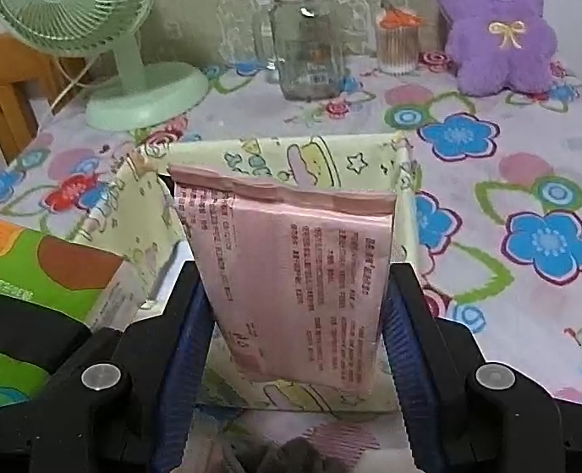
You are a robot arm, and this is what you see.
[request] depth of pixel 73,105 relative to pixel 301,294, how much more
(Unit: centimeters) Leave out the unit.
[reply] 60.2
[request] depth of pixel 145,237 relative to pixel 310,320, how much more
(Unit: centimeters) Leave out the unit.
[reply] 26.4
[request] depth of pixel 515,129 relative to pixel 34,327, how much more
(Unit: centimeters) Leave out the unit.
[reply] 37.9
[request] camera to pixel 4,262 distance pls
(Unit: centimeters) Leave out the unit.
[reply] 13.4
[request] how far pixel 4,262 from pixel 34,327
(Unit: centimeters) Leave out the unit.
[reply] 2.6
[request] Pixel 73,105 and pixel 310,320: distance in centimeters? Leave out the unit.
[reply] 70.9
